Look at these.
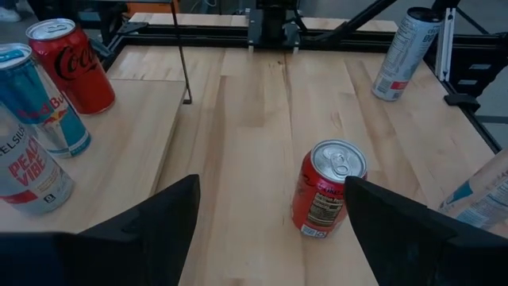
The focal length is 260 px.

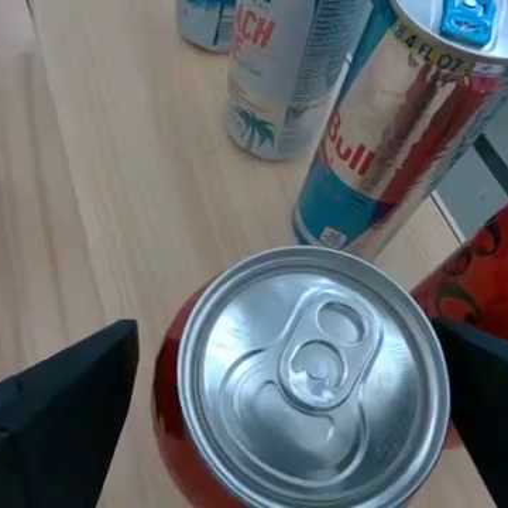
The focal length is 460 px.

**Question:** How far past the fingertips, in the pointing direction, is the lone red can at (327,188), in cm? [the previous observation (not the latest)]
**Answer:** The lone red can at (327,188): 11.5 cm.

